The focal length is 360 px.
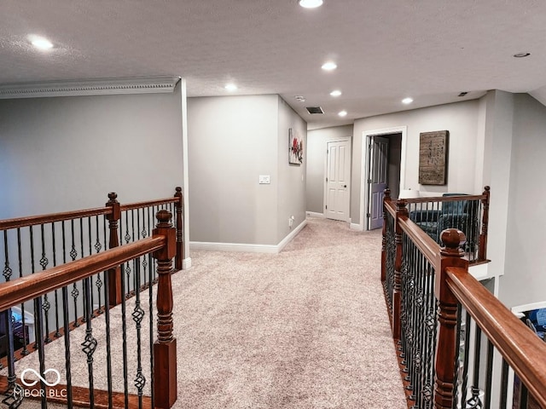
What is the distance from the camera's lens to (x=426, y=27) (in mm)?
2775

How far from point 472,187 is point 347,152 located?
336 cm

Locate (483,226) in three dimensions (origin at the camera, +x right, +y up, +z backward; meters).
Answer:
(2.83, -0.29, -4.83)

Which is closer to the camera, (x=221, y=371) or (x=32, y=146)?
(x=221, y=371)

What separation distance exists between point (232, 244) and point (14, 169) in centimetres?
325

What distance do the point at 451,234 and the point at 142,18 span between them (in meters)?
2.63

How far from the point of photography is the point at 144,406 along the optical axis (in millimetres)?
1840

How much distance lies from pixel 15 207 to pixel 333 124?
661 centimetres

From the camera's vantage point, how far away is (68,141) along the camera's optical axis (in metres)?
4.83

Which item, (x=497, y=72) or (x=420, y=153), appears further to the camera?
(x=420, y=153)

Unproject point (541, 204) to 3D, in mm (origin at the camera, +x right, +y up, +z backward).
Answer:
(4096, 7, -5469)

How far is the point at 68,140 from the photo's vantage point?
190 inches

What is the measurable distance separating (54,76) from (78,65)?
71 centimetres

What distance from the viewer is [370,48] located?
3.28 m

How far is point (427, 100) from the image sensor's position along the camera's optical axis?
5.75m

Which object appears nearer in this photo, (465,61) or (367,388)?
(367,388)

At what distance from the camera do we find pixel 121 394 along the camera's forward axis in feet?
6.27

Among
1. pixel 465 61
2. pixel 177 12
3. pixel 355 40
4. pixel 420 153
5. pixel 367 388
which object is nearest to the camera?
pixel 367 388

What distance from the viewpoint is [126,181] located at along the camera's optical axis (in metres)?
4.73

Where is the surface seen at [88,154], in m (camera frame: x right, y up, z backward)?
(-2.47, 0.67, -4.79)

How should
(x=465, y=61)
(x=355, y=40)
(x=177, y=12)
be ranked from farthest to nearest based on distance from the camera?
1. (x=465, y=61)
2. (x=355, y=40)
3. (x=177, y=12)

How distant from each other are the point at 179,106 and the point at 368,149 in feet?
14.6

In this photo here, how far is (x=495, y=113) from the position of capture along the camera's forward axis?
5090mm
